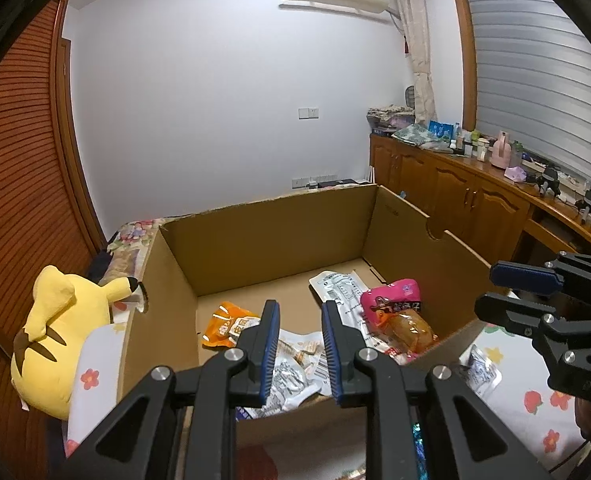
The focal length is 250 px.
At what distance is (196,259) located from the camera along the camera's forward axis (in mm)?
298

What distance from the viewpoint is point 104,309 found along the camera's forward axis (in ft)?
1.52

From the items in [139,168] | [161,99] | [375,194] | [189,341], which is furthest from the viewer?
[139,168]

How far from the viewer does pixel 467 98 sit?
1233 millimetres

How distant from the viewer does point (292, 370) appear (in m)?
0.21

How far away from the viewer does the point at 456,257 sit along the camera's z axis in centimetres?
20.7

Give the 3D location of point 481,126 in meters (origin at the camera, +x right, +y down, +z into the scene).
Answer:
(1.371, -0.852, 1.272)

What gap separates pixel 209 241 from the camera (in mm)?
292

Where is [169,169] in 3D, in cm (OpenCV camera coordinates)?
(-98.9, -55.7, 168.3)

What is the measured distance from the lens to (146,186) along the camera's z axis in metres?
1.68

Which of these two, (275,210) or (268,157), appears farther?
(268,157)

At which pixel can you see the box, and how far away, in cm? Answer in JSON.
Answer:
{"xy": [263, 235], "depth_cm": 31.2}

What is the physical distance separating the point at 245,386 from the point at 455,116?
2.09m

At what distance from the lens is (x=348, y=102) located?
180.7 centimetres

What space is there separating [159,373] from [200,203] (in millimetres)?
2021

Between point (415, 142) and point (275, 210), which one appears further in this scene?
point (415, 142)

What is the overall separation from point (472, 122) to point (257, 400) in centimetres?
203.8

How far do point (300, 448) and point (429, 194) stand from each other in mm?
1697
